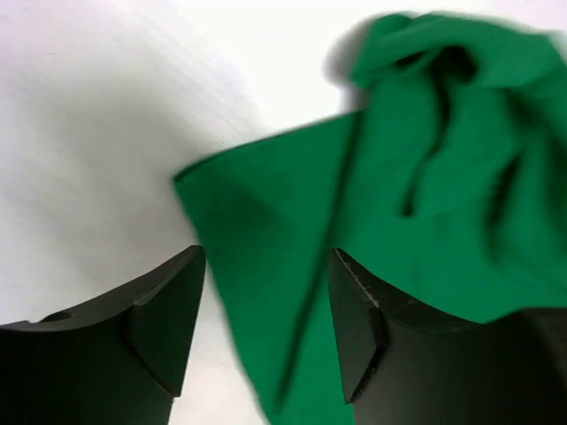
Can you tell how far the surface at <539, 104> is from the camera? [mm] The camera is 183 mm from the surface at <539, 104>.
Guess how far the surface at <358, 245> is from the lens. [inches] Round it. The surface at <358, 245> sits about 8 in away.
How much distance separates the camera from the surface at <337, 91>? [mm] It's about 166 mm away.
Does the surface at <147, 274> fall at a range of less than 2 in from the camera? Nope
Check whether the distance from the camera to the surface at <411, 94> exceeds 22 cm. Nope
